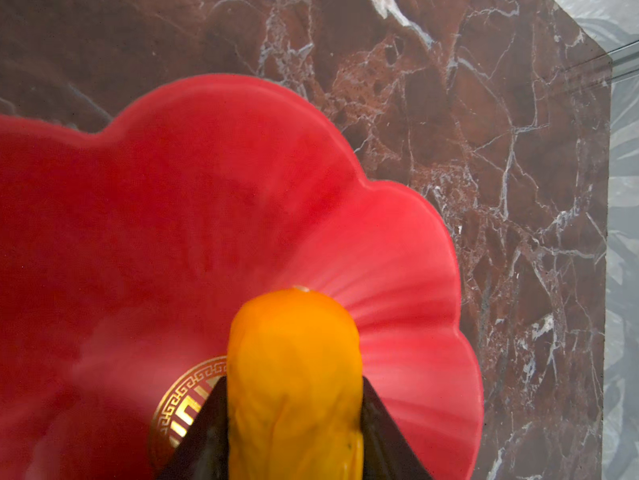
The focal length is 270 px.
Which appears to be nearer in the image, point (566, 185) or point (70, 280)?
point (70, 280)

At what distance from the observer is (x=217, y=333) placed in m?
0.123

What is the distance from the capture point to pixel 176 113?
7.1cm

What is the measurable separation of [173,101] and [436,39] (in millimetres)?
218

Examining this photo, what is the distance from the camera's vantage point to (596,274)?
0.398 meters

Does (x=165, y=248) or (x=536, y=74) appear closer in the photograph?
(x=165, y=248)

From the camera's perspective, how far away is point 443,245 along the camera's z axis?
135mm

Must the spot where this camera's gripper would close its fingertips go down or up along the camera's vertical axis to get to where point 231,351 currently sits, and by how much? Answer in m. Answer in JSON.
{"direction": "up", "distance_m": 0.021}

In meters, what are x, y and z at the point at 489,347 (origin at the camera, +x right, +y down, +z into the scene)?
(0.150, 0.089, 0.257)

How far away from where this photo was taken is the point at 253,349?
0.235 feet

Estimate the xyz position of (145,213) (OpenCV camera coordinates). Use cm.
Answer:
(-5.8, -0.8, 8.4)

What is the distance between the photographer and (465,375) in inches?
5.94

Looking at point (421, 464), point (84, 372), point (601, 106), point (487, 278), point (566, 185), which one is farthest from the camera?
point (601, 106)

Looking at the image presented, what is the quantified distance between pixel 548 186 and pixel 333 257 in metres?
0.305

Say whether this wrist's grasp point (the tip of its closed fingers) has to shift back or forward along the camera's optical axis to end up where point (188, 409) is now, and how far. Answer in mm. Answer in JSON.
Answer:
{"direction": "forward", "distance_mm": 22}

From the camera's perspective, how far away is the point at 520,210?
0.283 meters

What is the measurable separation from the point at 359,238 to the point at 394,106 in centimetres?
10.8

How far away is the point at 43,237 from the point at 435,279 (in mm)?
153

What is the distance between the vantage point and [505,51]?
0.265 meters

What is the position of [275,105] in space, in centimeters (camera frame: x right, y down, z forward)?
(-1.5, -4.1, 8.6)

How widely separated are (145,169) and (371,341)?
0.136m

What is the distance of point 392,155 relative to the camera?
0.188 meters

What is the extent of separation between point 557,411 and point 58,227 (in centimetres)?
47.3

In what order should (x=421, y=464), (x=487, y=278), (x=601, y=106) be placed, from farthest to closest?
1. (x=601, y=106)
2. (x=487, y=278)
3. (x=421, y=464)

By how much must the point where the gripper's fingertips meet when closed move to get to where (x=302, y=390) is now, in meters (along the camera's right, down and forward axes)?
(0.005, -0.015, -0.025)

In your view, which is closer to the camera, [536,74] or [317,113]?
[317,113]

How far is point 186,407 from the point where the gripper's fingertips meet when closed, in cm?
5.8
